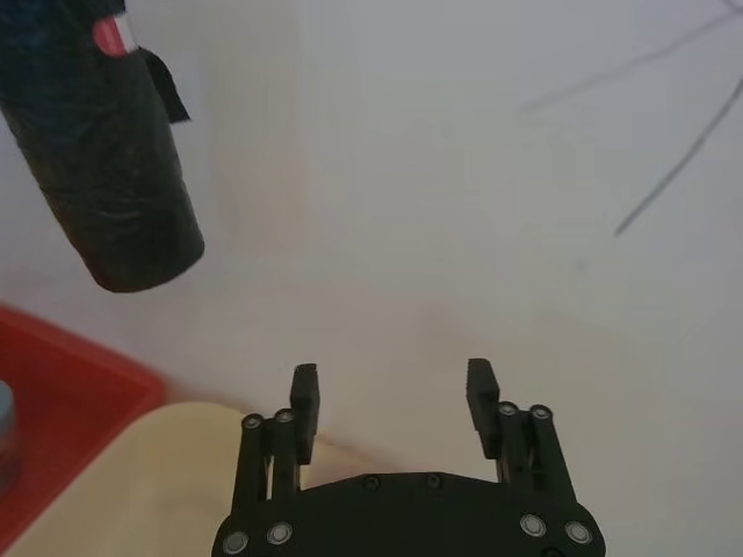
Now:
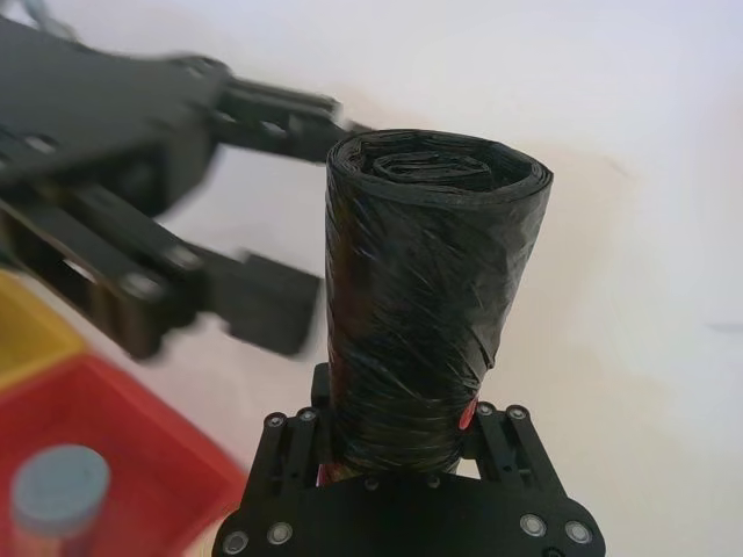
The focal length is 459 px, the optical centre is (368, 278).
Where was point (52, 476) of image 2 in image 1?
out of view
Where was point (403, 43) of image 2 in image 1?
out of view
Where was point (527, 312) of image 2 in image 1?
[374, 136]
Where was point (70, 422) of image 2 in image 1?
out of view
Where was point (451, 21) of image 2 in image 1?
out of view
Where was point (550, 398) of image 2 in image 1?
[414, 217]
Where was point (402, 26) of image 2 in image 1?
out of view
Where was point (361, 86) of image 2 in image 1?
out of view
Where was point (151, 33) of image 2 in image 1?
out of view
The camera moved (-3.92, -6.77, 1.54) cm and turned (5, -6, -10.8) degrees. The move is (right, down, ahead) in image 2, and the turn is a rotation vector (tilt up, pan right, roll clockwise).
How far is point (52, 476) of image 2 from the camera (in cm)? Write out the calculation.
In image 1: out of view, so can't triangulate
Depth ≈ 27.5 cm
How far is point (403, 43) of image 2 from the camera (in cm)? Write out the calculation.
In image 1: out of view, so can't triangulate
Depth ≈ 21.4 cm
